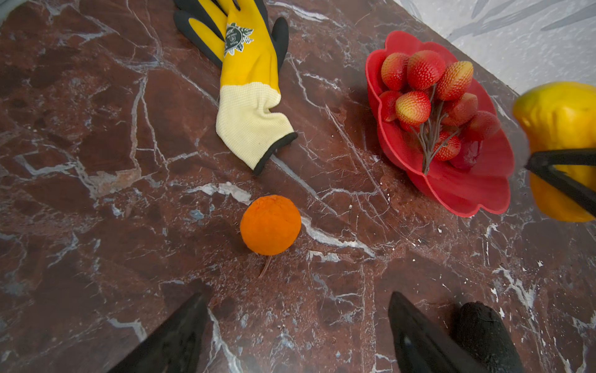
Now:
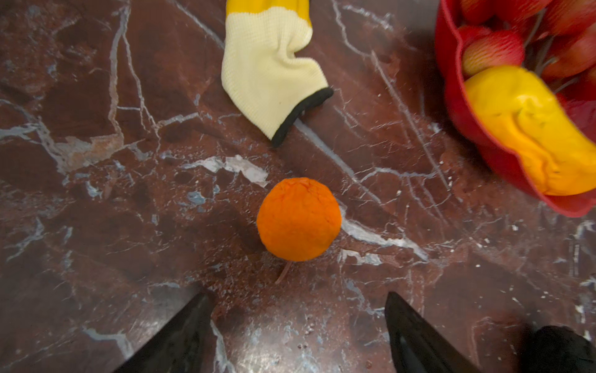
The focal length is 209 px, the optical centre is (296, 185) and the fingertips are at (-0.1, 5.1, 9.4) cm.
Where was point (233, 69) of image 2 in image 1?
[225, 121]
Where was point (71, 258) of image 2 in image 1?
[99, 263]
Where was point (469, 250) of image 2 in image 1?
[406, 248]
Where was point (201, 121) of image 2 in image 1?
[200, 157]
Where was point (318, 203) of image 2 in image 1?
[280, 209]
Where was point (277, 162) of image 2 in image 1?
[257, 186]
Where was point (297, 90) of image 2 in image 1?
[272, 134]
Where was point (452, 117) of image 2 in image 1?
[383, 150]
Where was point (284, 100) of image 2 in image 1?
[262, 141]
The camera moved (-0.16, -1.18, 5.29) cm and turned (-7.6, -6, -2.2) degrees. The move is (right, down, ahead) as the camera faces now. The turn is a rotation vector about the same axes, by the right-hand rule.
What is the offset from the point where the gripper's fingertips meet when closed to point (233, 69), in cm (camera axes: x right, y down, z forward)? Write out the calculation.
In image 1: (225, 121)
Lens distortion: small
Corrected for the turn = (225, 121) rotated by (7.6, 6, 2.2) degrees = (249, 89)
Parallax in y = 89 - 69 = 20 px
Pixels from centre = 89 - 185 = -96 px
Depth = (focal length * move down - pixels from centre * move ahead) / parallax = (209 * (-1.18) - (-96) * 5.29) / 20 = (-246.62 - (-507.84)) / 20 = 261.22 / 20 = 13.1 cm
Right of the camera ~ -4.0 cm
Down from the camera ~ -6.8 cm
Offset = (right, down, depth) - fingertips = (-4.0, -6.8, 13.1) - (-0.1, 5.1, 9.4) = (-3.9, -11.9, 3.7) cm
Would closing now pinch that exact spot? no
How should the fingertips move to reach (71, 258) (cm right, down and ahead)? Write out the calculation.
In image 1: (99, 263)
Lens distortion: small
Corrected for the turn = (99, 263) rotated by (7.6, 6, 2.2) degrees = (141, 221)
Parallax in x = 141 - 71 = 70 px
Pixels from centre = 141 - 296 = -155 px
Depth = (focal length * move right - pixels from centre * move ahead) / parallax = (209 * (-0.16) - (-155) * 5.29) / 70 = (-33.44 - (-819.95)) / 70 = 786.51 / 70 = 11.2 cm
Right of the camera ~ -12.1 cm
Down from the camera ~ 3.6 cm
Offset = (right, down, depth) - fingertips = (-12.1, 3.6, 11.2) - (-0.1, 5.1, 9.4) = (-12.0, -1.5, 1.8) cm
Would closing now pinch that exact spot? no
